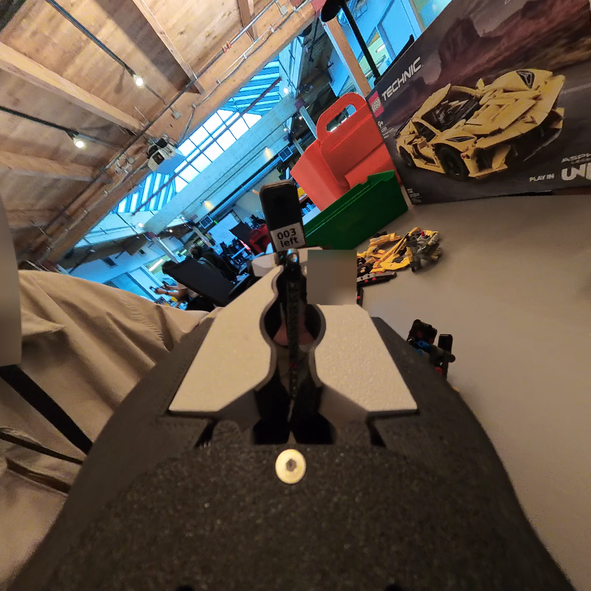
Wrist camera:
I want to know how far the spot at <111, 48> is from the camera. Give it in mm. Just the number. 2891
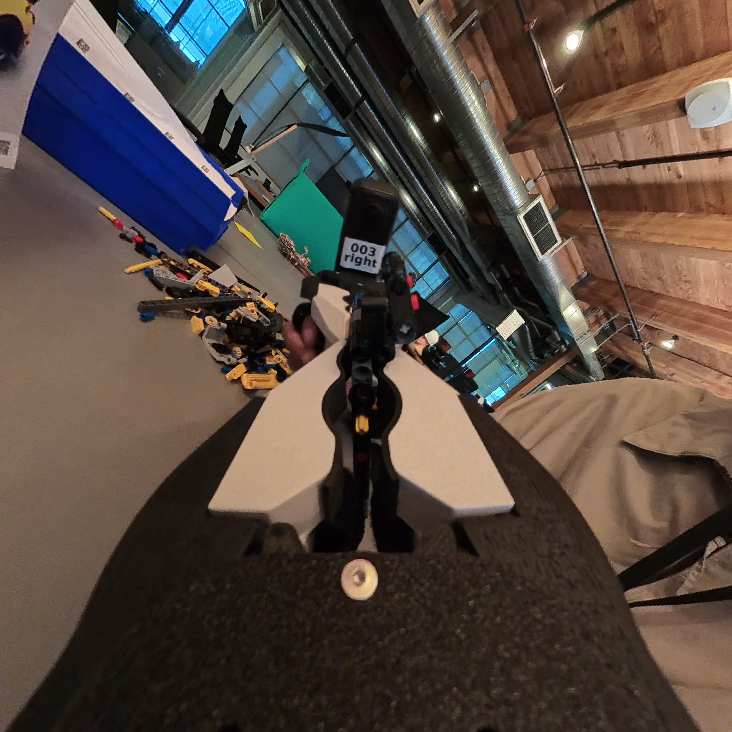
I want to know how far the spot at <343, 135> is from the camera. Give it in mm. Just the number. 1376
